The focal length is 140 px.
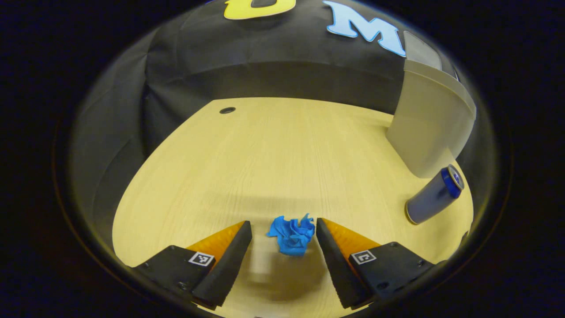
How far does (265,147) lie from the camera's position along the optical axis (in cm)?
28.8

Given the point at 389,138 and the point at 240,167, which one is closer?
the point at 240,167

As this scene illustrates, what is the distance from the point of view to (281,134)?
1.060ft

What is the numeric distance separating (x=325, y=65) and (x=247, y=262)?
2.182 ft

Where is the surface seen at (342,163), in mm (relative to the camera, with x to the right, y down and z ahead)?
(117, 3, 256)

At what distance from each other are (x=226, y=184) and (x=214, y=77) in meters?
0.619

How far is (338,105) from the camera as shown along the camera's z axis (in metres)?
0.495

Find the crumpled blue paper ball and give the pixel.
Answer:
(292, 235)

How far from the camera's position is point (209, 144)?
0.295 metres

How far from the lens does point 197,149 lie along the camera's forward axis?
0.282m

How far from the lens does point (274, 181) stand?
8.82 inches

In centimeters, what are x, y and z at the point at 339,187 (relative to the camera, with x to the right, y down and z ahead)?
(9.4, 4.7, 21.5)

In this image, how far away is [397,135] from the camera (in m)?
0.285

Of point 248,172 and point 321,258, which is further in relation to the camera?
point 248,172

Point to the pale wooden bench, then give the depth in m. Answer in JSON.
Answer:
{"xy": [247, 163], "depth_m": 0.252}

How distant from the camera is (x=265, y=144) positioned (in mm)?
295

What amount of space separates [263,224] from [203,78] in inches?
29.82

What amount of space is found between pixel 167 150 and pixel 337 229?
1.320ft

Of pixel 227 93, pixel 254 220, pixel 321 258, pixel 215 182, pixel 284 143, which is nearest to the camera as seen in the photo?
pixel 321 258
